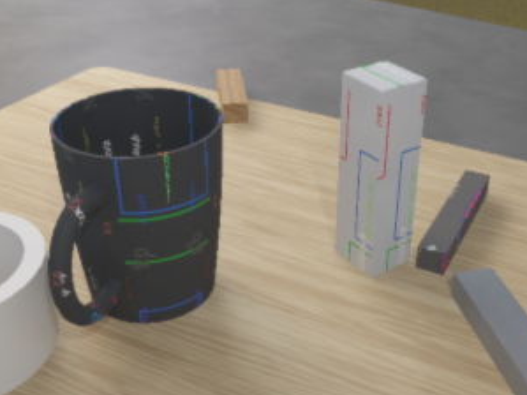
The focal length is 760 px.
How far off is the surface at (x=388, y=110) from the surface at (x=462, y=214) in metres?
0.112m.
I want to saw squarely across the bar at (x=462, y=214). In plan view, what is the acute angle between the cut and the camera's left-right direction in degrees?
29°.
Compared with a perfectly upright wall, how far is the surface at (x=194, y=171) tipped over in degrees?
2°.
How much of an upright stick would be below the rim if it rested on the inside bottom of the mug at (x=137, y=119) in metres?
0.097m.
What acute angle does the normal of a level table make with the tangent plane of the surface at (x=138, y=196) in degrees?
3°.
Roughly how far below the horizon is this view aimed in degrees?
31°.
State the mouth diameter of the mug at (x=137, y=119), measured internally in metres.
0.079m.
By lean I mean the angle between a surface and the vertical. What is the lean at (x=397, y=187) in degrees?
0°.
